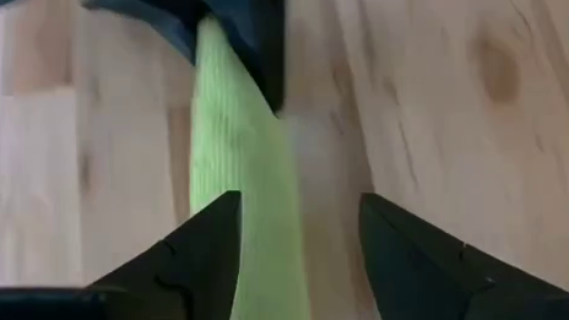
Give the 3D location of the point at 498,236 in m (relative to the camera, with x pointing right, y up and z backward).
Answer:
(0.087, -0.031, -0.164)

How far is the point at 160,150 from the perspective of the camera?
0.176 meters

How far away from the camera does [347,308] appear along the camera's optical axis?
0.533 feet

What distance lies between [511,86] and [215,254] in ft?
0.520

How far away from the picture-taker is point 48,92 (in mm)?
183

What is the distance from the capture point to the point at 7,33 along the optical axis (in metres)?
0.189

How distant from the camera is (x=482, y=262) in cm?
7.0

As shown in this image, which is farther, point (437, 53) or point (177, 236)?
point (437, 53)

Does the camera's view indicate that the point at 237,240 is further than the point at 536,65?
No

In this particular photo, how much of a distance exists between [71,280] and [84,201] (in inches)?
1.32

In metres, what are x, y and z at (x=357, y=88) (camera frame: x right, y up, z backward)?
(0.032, 0.032, -0.177)

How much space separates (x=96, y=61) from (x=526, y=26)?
199mm

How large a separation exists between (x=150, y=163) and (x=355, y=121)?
93 mm

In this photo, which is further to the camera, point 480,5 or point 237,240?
point 480,5

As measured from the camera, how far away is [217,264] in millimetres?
74

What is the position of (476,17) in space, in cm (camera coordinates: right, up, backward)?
(8.7, 6.5, -17.9)

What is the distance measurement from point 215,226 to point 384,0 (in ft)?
0.483

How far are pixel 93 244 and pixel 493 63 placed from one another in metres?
0.192

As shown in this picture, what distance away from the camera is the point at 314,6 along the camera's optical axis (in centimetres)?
18.4

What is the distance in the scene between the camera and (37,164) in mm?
178

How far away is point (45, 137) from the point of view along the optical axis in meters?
0.180
